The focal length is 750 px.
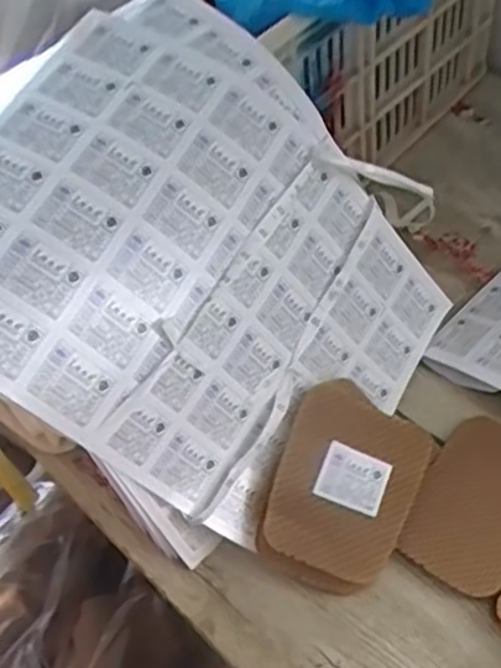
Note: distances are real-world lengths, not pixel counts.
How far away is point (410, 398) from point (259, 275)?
162 mm

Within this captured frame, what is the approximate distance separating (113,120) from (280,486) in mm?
245

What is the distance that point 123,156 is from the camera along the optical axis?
48.3 cm

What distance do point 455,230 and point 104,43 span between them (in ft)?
1.096

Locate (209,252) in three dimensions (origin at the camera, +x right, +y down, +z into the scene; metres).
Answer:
(-0.023, -0.047, 0.489)

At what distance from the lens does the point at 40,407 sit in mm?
432

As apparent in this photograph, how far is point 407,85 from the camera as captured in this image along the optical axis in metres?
0.758

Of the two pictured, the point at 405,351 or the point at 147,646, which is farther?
the point at 147,646

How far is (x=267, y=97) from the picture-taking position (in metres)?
0.535

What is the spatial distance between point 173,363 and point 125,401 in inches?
1.48

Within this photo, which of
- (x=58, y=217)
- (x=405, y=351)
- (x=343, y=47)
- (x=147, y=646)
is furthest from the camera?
(x=147, y=646)

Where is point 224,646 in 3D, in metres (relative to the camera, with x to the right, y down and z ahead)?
(-0.018, 0.203, 0.465)

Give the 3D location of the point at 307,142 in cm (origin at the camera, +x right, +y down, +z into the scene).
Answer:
(4.1, -12.3, 53.4)

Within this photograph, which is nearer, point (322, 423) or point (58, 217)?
point (58, 217)

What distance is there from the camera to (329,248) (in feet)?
1.767

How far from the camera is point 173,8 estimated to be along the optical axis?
561 millimetres

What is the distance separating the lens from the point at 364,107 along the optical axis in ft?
2.330

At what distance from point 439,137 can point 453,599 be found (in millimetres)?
514

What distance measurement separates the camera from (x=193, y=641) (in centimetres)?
74.0

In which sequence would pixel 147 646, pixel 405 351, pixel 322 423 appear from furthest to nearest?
pixel 147 646
pixel 405 351
pixel 322 423

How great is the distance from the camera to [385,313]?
0.573 metres

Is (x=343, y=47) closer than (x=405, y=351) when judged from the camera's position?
No

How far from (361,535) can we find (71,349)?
0.213 meters
